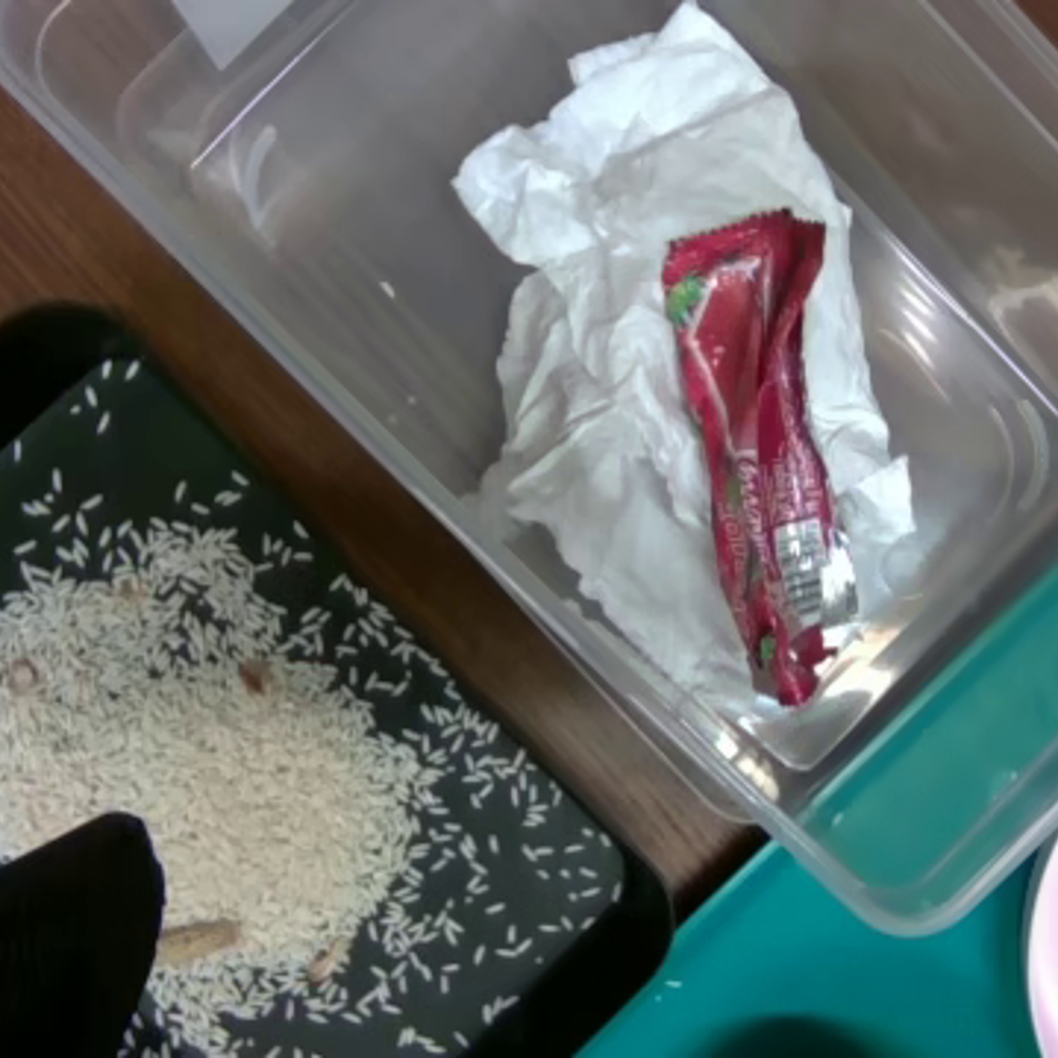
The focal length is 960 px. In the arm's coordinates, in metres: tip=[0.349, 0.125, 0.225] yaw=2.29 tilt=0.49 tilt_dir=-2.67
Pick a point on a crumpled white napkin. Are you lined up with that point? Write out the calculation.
Crumpled white napkin: at (592, 351)
Going straight down, the gripper lands at: (528, 641)
Gap right in the image ≈ 0.015 m
Gap up in the image ≈ 0.089 m
Image right, in the arm's axes = (cos(yaw), sin(yaw)) = (cos(2.29), sin(2.29)) = (-0.659, 0.752)
Image up, in the arm's axes = (-sin(yaw), cos(yaw)) = (-0.752, -0.659)
Move = gap right · image right + gap up · image up = 0.015 · (-0.659, 0.752) + 0.089 · (-0.752, -0.659) = (-0.077, -0.047) m
Goal = tip + move = (0.349, 0.125) + (-0.077, -0.047) = (0.272, 0.078) m
Distance to move = √((-0.077)² + (-0.047)²) = 0.090 m
Lined up (within 0.02 m)? 0.090 ≥ 0.02, so no
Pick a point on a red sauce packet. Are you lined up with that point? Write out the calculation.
Red sauce packet: at (762, 442)
Going straight down, the gripper lands at: (528, 641)
Gap right in the image ≈ 0.062 m
Gap up in the image ≈ 0.062 m
Image right, in the arm's axes = (cos(yaw), sin(yaw)) = (cos(2.29), sin(2.29)) = (-0.659, 0.752)
Image up, in the arm's axes = (-sin(yaw), cos(yaw)) = (-0.752, -0.659)
Move = gap right · image right + gap up · image up = 0.062 · (-0.659, 0.752) + 0.062 · (-0.752, -0.659) = (-0.087, 0.006) m
Goal = tip + move = (0.349, 0.125) + (-0.087, 0.006) = (0.262, 0.131) m
Distance to move = √((-0.087)² + 0.006²) = 0.087 m
Lined up (within 0.02 m)? 0.087 ≥ 0.02, so no
